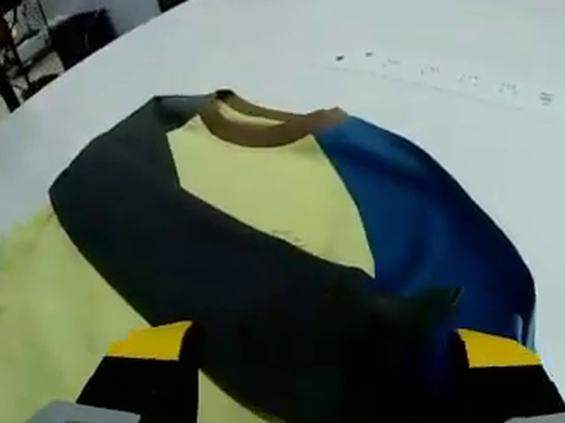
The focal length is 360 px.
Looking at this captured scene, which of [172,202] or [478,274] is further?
[172,202]

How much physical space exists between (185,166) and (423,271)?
7.75 inches

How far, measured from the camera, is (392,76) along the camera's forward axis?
0.340 meters

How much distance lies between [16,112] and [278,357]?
0.595m

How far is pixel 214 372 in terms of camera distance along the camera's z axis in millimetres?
169

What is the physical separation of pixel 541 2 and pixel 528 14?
0.398 feet

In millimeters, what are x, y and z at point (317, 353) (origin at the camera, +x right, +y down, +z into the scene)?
(15, 66, 157)

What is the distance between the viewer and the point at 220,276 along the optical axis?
7.71 inches

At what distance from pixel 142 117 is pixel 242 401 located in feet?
0.917

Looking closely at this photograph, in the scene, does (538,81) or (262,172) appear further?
(538,81)

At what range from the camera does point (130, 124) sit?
323 mm

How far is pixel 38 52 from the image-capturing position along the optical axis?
332.4cm

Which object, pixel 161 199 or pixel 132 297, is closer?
pixel 132 297

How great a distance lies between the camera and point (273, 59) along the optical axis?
40.8 cm

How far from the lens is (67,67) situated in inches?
88.67

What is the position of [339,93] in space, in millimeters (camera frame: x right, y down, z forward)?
(55, -113, 332)

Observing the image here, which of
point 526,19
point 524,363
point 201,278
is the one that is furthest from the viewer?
point 526,19

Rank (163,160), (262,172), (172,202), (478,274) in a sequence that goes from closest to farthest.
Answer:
(478,274) → (172,202) → (262,172) → (163,160)

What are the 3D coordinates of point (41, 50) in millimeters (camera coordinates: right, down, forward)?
(-2982, -1809, 3357)

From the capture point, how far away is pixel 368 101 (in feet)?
1.033

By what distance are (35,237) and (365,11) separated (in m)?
0.528

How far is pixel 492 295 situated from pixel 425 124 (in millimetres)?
171

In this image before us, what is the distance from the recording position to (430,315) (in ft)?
0.517
